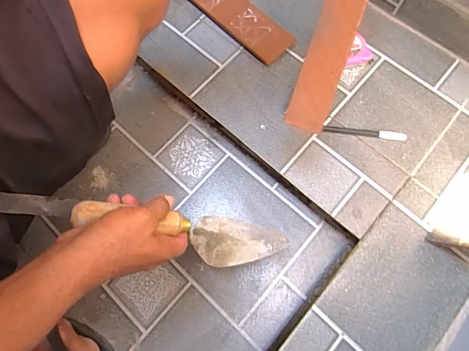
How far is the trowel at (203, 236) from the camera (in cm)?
43.2
